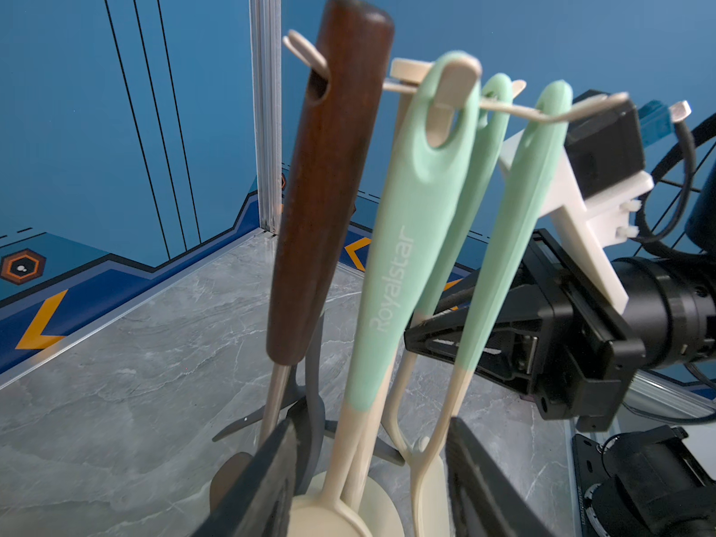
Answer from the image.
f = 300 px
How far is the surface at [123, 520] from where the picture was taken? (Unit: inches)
12.7 inches
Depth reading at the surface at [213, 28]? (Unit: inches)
20.9 inches
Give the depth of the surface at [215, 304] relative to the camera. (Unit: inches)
22.3 inches
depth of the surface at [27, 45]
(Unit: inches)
14.0 inches
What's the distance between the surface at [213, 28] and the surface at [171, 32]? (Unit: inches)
3.3 inches
